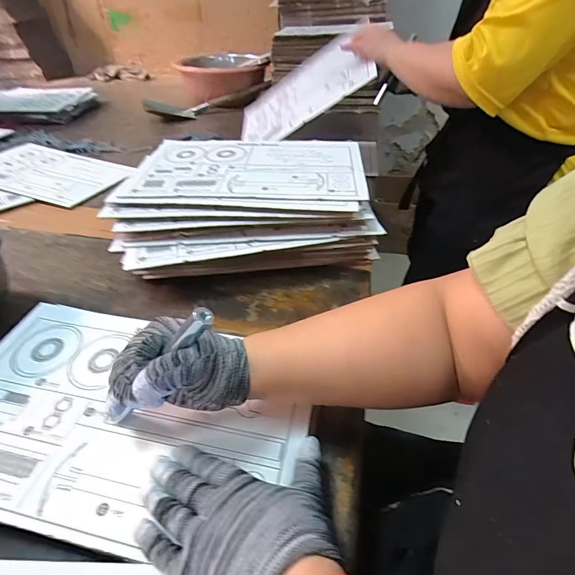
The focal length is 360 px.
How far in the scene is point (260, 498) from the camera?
25.6 centimetres

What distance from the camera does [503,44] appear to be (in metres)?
0.521

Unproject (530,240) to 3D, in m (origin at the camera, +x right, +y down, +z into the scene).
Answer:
(0.159, -0.031, 0.239)

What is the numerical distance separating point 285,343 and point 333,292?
24.0cm

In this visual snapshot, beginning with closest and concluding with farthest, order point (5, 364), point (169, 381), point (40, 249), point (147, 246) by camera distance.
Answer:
1. point (169, 381)
2. point (5, 364)
3. point (147, 246)
4. point (40, 249)

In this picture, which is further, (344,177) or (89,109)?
(89,109)

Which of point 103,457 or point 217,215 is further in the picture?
point 217,215

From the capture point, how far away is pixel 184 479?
11.03 inches

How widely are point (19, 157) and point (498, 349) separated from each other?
1133 mm

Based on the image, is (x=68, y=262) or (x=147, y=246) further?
(x=68, y=262)

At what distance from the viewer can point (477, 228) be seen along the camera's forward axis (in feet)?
2.338

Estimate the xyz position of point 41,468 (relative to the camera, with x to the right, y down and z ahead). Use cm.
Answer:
(-21.7, 16.0, 30.9)

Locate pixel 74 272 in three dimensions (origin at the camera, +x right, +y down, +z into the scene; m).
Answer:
(-0.345, -0.025, 0.573)

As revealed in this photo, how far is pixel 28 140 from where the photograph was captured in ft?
3.382

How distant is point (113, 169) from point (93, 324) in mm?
604

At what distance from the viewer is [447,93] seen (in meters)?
0.599

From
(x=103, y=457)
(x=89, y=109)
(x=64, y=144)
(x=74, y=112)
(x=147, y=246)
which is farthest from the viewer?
(x=89, y=109)

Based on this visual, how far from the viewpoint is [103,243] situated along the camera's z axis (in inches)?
25.07

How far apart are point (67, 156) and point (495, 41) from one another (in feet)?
3.217

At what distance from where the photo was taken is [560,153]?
2.098 feet

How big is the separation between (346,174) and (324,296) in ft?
0.665

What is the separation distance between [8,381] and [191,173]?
15.15 inches

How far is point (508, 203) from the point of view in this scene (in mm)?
669
